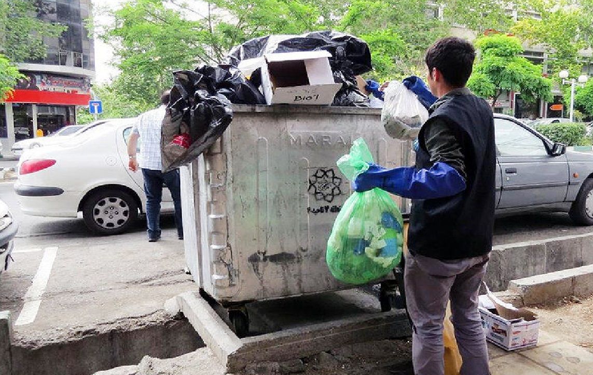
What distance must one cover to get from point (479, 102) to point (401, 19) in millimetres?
17344

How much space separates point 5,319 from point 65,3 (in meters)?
2.04

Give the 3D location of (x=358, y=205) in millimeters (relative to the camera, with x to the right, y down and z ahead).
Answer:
(314, 92, 2456)

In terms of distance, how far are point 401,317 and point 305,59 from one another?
1698 millimetres

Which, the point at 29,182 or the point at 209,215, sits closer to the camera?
the point at 209,215

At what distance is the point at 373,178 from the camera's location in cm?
225

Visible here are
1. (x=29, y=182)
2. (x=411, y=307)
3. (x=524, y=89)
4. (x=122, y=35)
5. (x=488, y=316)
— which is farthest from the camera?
(x=524, y=89)

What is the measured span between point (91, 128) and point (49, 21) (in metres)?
4.90

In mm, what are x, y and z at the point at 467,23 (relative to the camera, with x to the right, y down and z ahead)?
(8171, -7844, 23256)

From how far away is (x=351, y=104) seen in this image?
10.2ft

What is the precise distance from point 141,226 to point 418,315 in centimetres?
567

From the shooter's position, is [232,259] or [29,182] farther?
[29,182]

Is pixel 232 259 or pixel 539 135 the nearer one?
pixel 232 259

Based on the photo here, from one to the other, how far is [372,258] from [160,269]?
310cm

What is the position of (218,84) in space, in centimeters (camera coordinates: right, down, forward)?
(-45, -59, 283)

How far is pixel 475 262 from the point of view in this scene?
2.35 m

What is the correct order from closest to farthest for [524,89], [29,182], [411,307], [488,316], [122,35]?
[411,307]
[488,316]
[29,182]
[122,35]
[524,89]

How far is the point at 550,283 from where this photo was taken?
3.98 metres

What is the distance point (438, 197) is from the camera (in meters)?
2.14

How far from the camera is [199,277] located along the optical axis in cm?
317

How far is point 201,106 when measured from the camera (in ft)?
8.28

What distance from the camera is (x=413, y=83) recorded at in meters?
2.70

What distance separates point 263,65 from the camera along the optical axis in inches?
110
